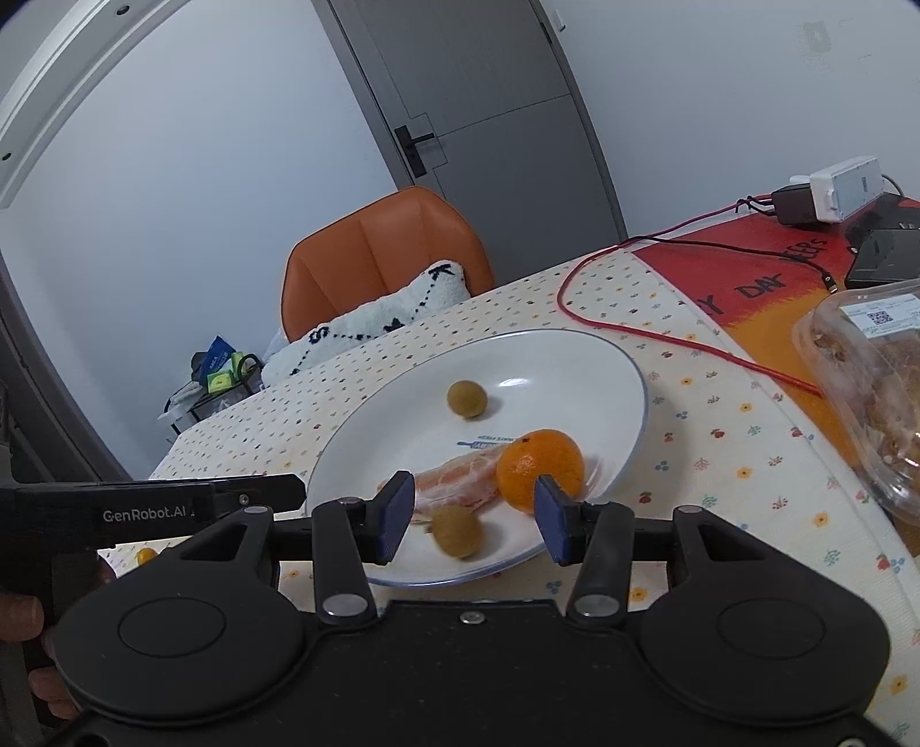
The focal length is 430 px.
what's the real distance the peeled segment located at (x=461, y=480) to the blurred round fruit located at (x=458, y=530)
(Unit: m)
=> About 0.032 m
Give your best guess for how wide the blurred round fruit is. (Unit: m)
=> About 0.024 m
